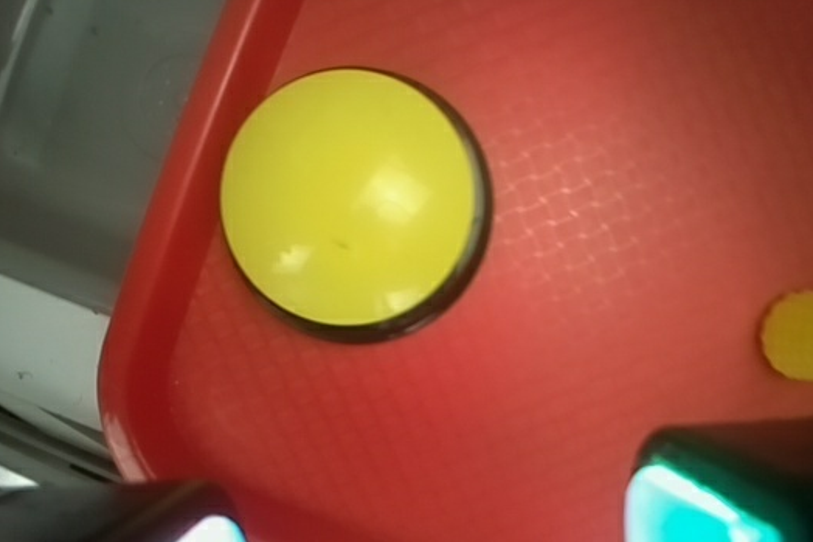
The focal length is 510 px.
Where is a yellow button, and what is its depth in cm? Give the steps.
Pixel: (356, 194)
Opposite edges: (242, 126), (468, 277)
Size in the image = sqrt((468 - 242)^2 + (277 - 126)^2) = 272 px
Real size ≈ 7.5 cm
Depth = focal length * real size / size in the image = 510 * 7.5 / 272 = 14.1 cm
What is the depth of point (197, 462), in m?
0.180
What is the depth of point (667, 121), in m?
0.170
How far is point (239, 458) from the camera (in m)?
0.181
